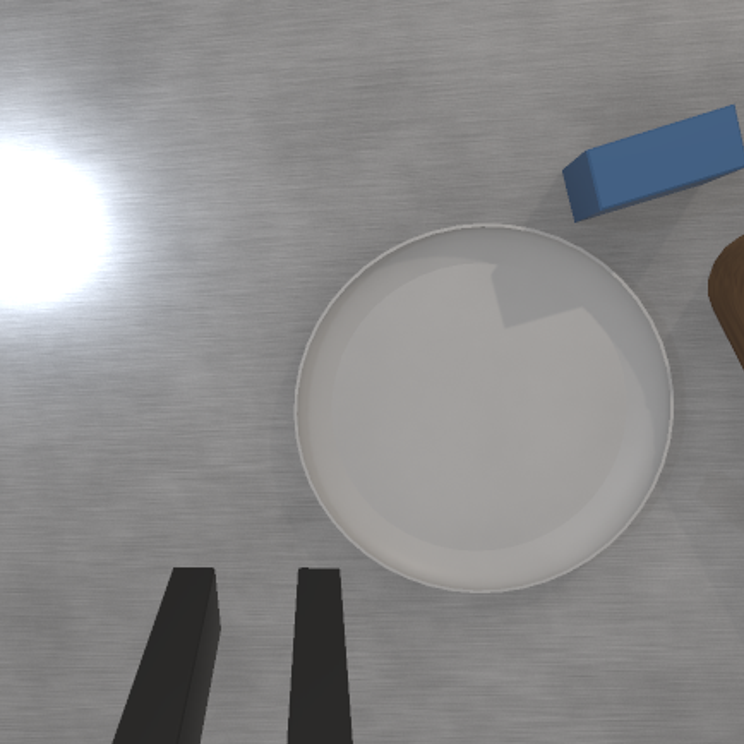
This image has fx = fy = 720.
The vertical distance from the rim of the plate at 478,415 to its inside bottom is 1.1 centimetres.
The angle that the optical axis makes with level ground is 84°.
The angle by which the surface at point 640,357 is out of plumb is 60°.
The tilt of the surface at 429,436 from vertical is 90°.
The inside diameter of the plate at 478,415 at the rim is 15.2 centimetres.
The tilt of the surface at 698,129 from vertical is 90°.
